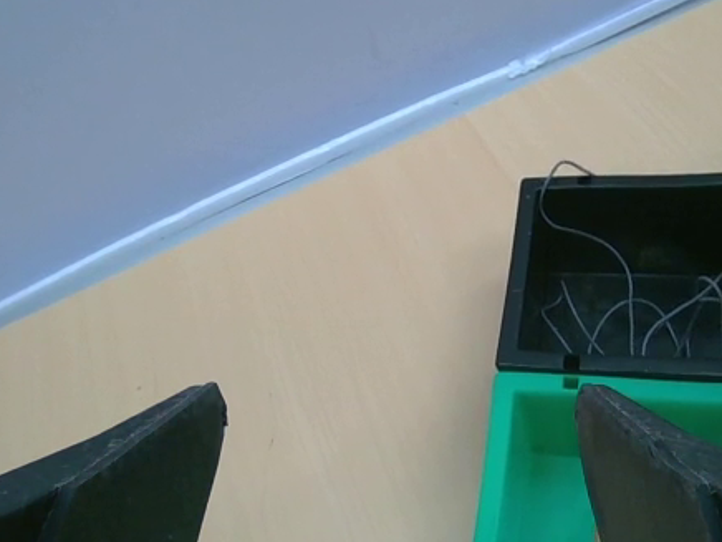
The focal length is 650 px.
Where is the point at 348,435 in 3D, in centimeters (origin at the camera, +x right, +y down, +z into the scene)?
(-0.7, 9.7, 38.0)

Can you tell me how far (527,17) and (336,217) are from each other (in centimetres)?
22.1

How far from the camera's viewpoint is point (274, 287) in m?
0.466

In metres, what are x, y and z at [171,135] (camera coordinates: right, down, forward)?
(-0.137, -0.098, 0.498)

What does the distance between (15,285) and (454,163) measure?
36.6 cm

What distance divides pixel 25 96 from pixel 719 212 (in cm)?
43.1

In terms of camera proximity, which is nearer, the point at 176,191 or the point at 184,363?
the point at 184,363

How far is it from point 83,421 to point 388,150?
0.293 m

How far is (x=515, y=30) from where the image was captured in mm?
523

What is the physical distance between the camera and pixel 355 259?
1.507 ft

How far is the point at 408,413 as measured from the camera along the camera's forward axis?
1.234 ft

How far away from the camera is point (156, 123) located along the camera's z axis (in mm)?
488

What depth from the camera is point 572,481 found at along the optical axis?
318 mm

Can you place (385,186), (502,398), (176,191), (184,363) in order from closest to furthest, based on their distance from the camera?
(502,398) → (184,363) → (385,186) → (176,191)

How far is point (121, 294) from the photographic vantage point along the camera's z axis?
0.509m

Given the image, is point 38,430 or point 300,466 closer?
point 300,466

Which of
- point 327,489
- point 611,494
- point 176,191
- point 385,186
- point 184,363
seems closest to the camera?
point 611,494

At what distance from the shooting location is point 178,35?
44.8cm

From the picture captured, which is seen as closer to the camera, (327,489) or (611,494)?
(611,494)

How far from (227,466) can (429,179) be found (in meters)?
0.245

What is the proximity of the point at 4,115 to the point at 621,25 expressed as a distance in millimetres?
461

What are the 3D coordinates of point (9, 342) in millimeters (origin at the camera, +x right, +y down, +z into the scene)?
(-267, 55, 515)

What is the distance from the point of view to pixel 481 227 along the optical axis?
443 mm
